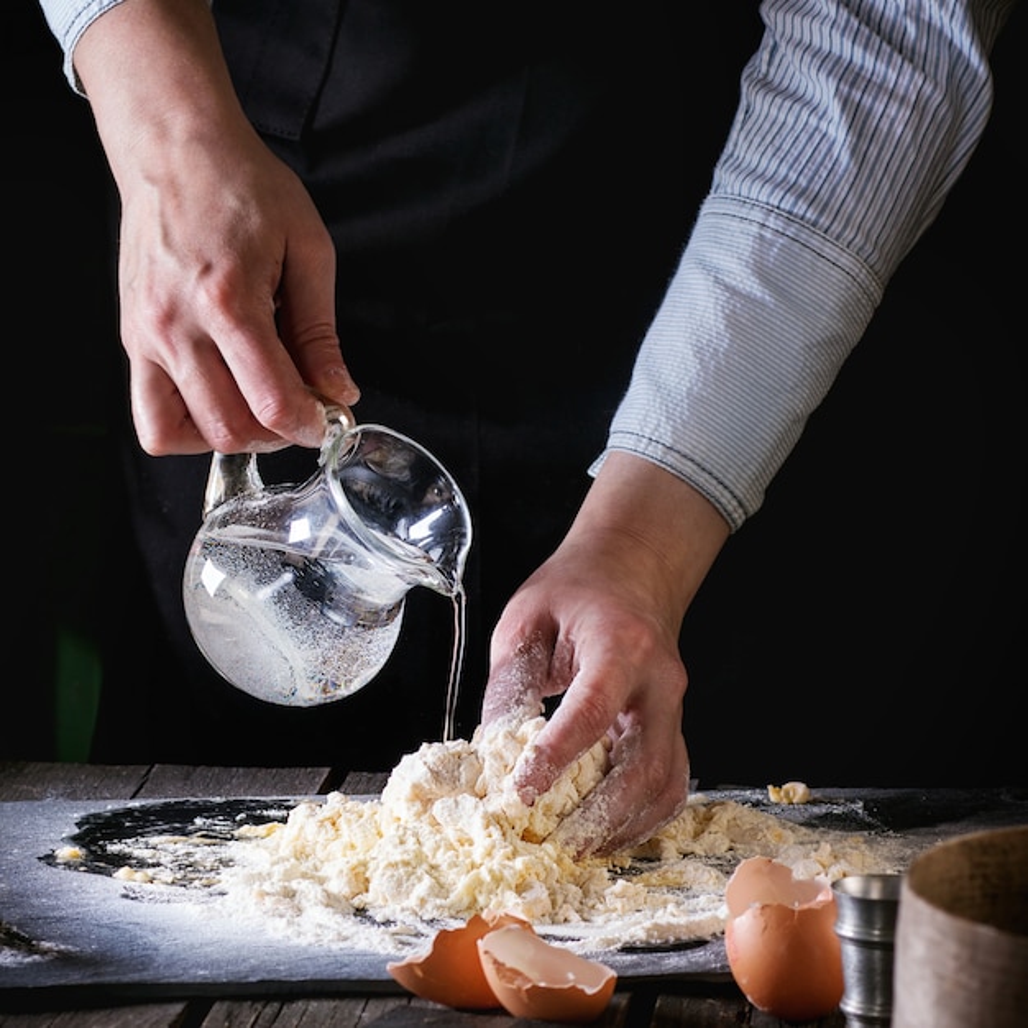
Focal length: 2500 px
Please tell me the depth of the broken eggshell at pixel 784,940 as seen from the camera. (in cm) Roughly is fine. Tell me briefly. Estimated at 83 cm.
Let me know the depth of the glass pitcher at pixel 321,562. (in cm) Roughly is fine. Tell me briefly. About 98 cm from the camera.
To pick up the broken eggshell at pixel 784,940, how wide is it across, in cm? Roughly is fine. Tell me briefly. I'd estimate 4 cm.
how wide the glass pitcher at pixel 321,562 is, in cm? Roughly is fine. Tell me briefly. That'd be about 10 cm.
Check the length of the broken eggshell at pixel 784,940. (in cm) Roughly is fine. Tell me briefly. 6 cm.
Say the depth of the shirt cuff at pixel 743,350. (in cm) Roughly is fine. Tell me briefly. Maybe 112 cm.
